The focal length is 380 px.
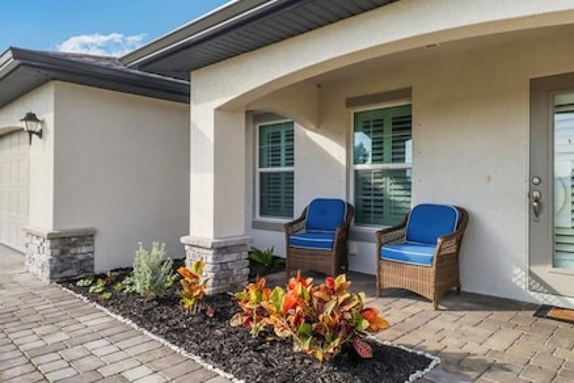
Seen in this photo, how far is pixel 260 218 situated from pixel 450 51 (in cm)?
410

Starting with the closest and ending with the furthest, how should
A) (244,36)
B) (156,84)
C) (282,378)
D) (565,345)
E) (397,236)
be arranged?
1. (282,378)
2. (565,345)
3. (244,36)
4. (397,236)
5. (156,84)

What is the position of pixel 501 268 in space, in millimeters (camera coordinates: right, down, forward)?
(2428, 872, 4212)

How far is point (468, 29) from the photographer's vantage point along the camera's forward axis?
2634 mm

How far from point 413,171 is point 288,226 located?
6.04ft

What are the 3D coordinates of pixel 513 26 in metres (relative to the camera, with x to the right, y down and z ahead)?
(1.50, -1.08, 2.51)

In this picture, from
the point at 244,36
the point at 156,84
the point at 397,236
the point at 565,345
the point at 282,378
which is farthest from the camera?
the point at 156,84

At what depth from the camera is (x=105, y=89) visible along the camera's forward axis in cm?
562

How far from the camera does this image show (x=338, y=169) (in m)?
5.68

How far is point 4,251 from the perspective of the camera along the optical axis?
24.8ft

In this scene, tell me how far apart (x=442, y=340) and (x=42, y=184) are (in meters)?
5.41

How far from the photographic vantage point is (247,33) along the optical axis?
3661 millimetres

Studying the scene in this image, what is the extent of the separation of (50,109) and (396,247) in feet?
16.0

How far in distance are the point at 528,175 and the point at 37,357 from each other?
4.85m

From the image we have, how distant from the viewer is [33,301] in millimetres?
4322

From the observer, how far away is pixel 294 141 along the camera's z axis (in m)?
6.37

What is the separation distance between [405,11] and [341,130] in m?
2.82

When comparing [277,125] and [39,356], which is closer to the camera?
[39,356]

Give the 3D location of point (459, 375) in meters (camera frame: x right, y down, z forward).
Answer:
(1.18, 1.26, 2.53)

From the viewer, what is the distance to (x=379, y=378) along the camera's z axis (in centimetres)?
244

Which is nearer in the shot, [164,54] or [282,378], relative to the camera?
[282,378]

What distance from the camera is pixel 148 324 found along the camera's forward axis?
11.6ft

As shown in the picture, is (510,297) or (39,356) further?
(510,297)
